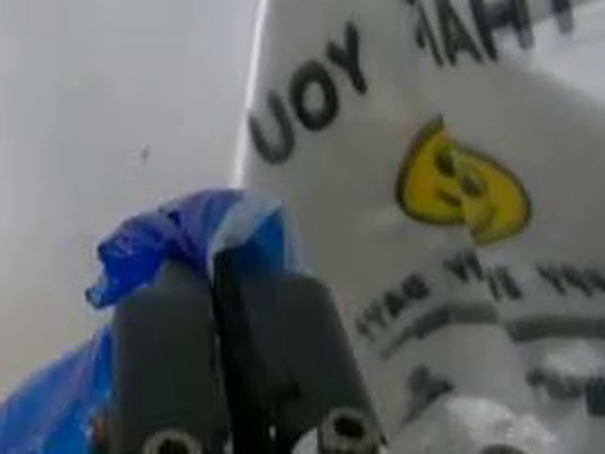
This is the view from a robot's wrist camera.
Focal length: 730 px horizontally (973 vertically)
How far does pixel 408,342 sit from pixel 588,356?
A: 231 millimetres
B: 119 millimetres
B: 119 millimetres
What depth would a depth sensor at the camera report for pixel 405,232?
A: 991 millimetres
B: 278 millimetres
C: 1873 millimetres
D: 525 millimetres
D: 525 millimetres
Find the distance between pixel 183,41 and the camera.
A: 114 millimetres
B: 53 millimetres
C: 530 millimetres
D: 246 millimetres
C: 530 millimetres
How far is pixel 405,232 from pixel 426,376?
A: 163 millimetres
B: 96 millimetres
B: 96 millimetres
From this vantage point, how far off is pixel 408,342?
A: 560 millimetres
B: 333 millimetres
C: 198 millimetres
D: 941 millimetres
A: 560 millimetres
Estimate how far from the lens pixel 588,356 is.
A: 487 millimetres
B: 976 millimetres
A: 487 millimetres
